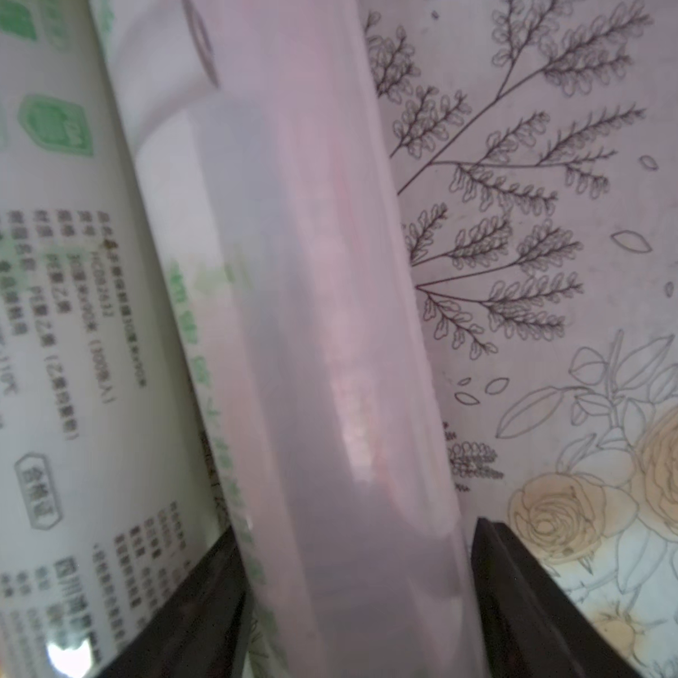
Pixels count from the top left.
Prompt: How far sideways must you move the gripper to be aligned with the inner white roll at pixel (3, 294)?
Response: Best guess: 6.4 cm left.

